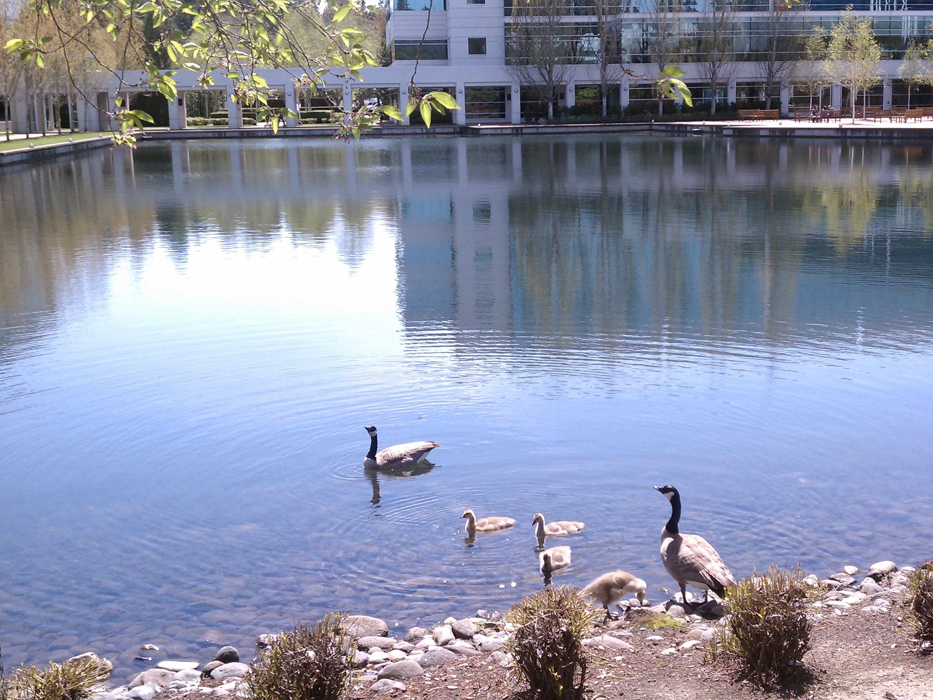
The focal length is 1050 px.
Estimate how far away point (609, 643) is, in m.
6.10
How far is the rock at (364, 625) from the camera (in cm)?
675.0
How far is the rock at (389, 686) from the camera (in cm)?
560.2
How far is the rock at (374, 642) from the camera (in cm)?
649.2
